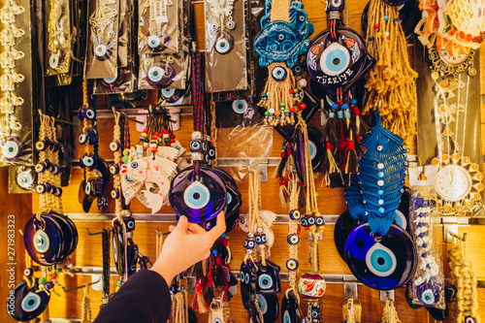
The estimated distance from the decorative wall hanging @ 378,209 to the blue glass eye charm @ 381,257 is 8.8 cm.
The depth of the decorative wall hanging @ 378,209 is 61.5 cm.
The segment joining pixel 134,182 and the small evil eye charm @ 268,277 has a length of 31.7 cm.
In this photo, of pixel 424,263 and pixel 66,174, the one closer to the camera is pixel 424,263.
Measured from the camera, the small evil eye charm @ 268,277 is 66.1 cm away.
From the lens, the blue glass eye charm @ 381,257 is about 62.8 cm away.
The z-distance from the camera to pixel 134,182 is 70.8 cm.
In this image, the depth of pixel 229,66 is roughly 64.7 cm.
